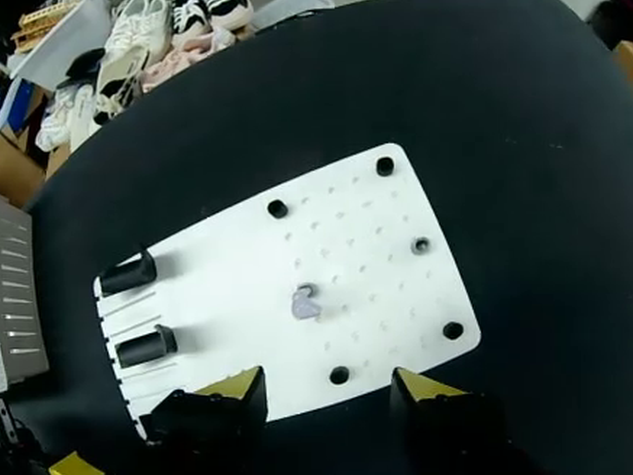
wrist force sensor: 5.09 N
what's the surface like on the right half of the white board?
it's dotted with rows of small marks that look like little bumps or dimples.

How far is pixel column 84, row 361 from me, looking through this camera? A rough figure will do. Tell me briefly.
Roughly 23 cm.

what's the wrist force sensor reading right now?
the wrist force sensor reads 5.09 N.

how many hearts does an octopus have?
three

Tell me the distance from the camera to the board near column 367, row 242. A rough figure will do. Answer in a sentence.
It's 20 cm away.

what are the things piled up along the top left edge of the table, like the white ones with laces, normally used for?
wearing on your feet

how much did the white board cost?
can't tell from a photo

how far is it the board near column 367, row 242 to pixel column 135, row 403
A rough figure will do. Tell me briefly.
Roughly 24 cm.

